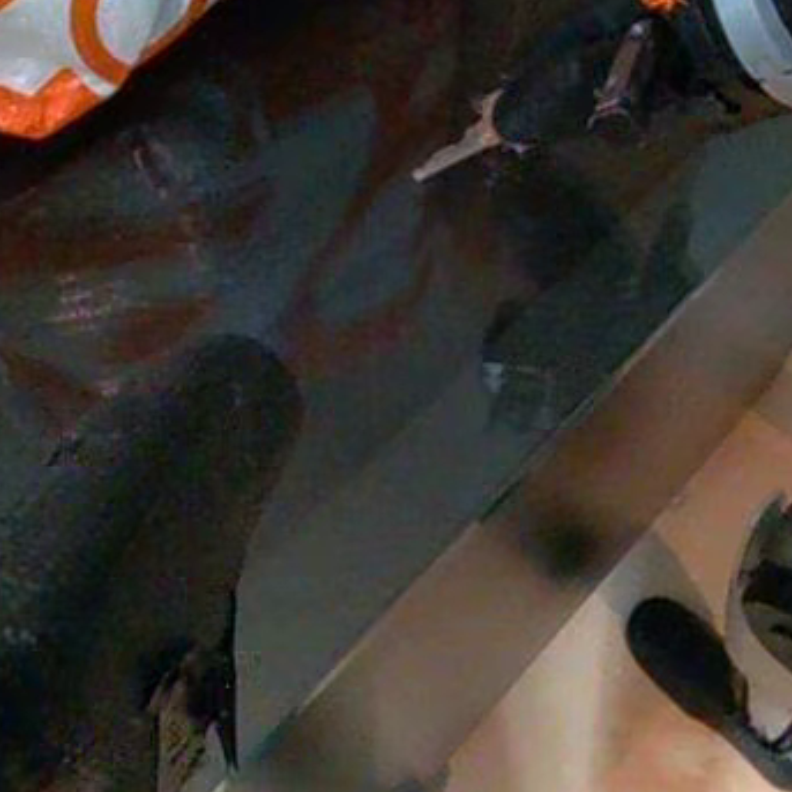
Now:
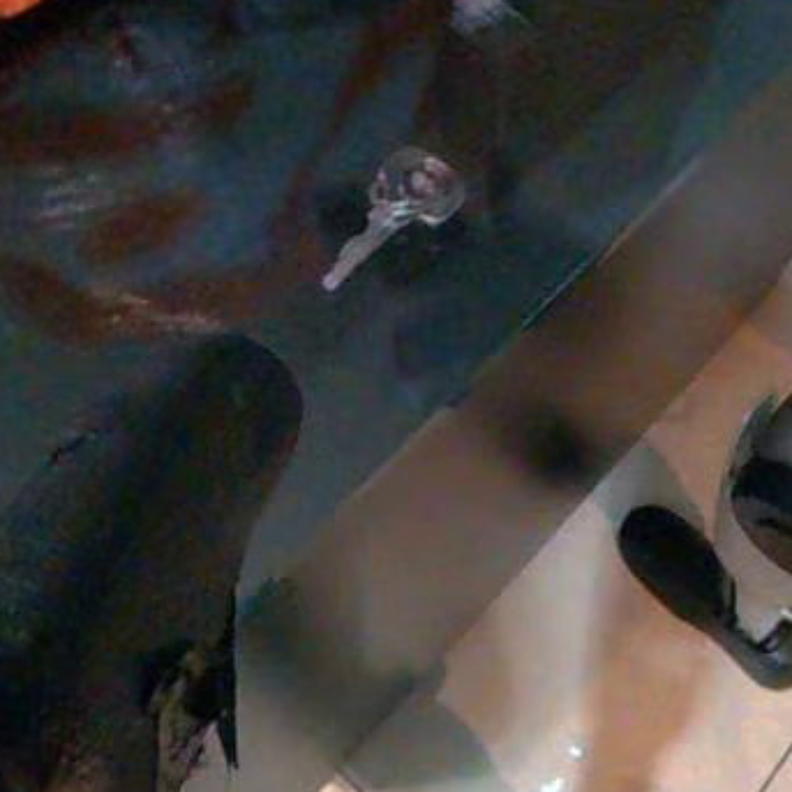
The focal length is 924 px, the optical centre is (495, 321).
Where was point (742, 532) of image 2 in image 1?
[754, 637]
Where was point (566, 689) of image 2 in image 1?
[575, 791]
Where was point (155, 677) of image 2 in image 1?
on the gripper
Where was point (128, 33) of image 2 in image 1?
[150, 150]
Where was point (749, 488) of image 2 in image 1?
[760, 594]
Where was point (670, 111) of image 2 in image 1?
[670, 226]
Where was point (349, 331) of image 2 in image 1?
[362, 443]
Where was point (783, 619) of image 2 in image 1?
out of view
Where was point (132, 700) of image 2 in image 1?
on the gripper
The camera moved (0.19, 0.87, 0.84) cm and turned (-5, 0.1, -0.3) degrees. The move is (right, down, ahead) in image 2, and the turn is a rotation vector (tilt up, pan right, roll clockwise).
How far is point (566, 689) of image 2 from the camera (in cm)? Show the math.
Match in image 1: (575, 791)
Lens distortion: small
With the camera's turn undone = (575, 791) rotated by (5, -0.1, 0.3) degrees = (568, 694)
Parallax in y = 694 - 689 = 5 px, too small to triangulate
Depth ≈ 73.3 cm
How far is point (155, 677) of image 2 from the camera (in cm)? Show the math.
Match in image 1: it moves with the camera, so can't triangulate
Depth ≈ 7.1 cm
